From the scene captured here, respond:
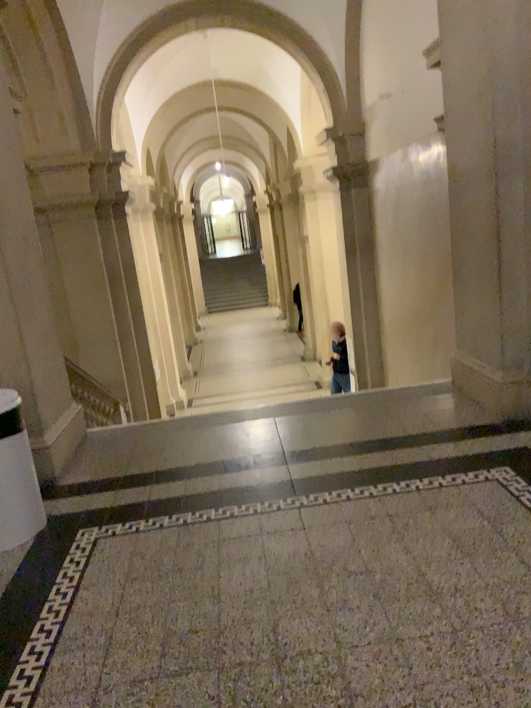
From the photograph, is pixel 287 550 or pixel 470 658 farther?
pixel 287 550

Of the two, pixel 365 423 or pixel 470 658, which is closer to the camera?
pixel 470 658

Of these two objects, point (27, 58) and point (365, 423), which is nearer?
point (365, 423)

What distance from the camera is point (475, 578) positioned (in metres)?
2.19

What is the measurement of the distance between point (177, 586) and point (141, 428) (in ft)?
6.72

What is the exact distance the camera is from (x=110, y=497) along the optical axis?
10.7ft

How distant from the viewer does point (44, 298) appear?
3.73 metres

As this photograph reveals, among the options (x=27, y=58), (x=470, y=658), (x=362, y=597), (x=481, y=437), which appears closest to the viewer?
(x=470, y=658)

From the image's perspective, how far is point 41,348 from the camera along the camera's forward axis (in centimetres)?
363

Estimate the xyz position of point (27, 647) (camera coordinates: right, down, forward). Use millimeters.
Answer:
(-854, 1086, 2121)

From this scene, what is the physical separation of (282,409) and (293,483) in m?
1.18

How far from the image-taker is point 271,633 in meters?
2.04

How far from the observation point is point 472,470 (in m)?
3.08

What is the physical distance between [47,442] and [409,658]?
8.59ft

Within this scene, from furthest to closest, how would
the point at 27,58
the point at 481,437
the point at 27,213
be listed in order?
1. the point at 27,58
2. the point at 27,213
3. the point at 481,437

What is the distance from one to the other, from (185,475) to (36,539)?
873 millimetres

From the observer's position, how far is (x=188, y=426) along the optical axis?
4.22 metres

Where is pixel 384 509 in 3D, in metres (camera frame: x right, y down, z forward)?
(0.57, 0.77, 2.77)

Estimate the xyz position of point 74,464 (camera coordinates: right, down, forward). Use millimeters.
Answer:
(-1211, 757, 3756)

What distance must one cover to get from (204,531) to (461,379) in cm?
222

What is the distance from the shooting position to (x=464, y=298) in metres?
3.92

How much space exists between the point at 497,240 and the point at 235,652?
9.12ft

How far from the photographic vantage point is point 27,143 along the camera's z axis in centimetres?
417
